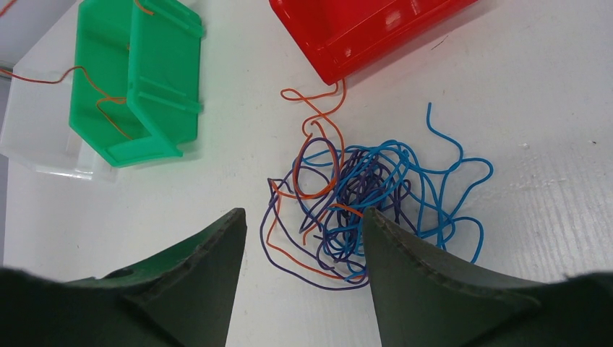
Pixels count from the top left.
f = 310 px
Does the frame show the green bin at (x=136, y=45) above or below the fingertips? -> above
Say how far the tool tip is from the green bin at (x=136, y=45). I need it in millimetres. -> 241 millimetres
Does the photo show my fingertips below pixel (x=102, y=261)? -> no
